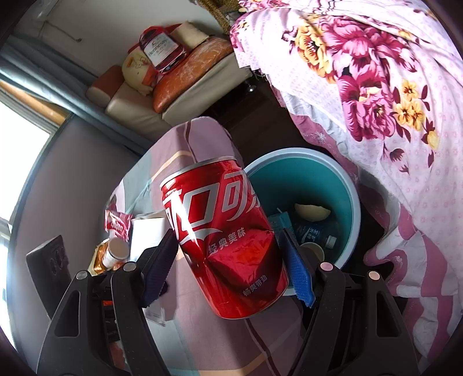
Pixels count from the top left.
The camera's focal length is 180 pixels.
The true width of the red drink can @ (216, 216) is 5 centimetres.
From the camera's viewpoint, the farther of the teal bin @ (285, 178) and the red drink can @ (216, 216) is the teal bin.
